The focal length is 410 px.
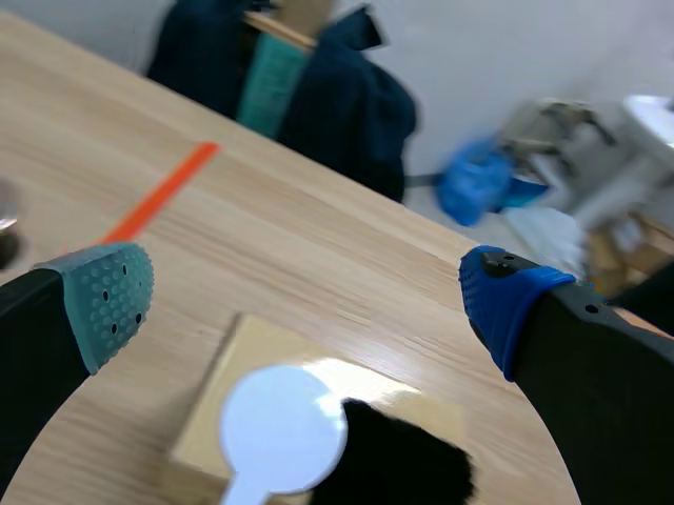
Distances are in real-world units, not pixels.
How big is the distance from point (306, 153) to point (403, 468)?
0.471 metres

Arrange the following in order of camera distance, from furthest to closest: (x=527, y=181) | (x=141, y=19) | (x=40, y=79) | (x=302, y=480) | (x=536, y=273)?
(x=527, y=181)
(x=141, y=19)
(x=40, y=79)
(x=302, y=480)
(x=536, y=273)

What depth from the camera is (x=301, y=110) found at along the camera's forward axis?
0.580 metres

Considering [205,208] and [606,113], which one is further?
[606,113]

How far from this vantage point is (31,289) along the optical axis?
7.5cm

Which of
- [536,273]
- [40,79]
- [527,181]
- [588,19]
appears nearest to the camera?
[536,273]

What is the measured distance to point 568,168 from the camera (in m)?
2.313

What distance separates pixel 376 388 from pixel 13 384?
0.230m

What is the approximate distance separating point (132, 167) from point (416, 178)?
1.709 meters

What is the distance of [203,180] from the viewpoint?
1.568 ft

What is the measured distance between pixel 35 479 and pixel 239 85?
0.511m

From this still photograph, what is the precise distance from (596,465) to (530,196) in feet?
7.348

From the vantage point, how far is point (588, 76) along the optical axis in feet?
6.571

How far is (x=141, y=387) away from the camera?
0.317m

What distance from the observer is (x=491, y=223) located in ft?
6.619

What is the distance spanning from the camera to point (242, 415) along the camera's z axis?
0.232 m

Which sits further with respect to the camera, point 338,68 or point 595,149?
point 595,149

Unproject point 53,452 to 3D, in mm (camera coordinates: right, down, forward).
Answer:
(-195, 136, 272)

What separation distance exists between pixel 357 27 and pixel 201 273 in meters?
0.457

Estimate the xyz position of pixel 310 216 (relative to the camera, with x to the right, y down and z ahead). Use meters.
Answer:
(-0.041, -0.042, 0.510)

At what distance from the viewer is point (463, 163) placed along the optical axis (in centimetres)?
194.9

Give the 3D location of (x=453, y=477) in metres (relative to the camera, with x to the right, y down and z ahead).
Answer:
(0.067, 0.139, 0.248)

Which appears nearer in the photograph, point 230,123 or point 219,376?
point 219,376
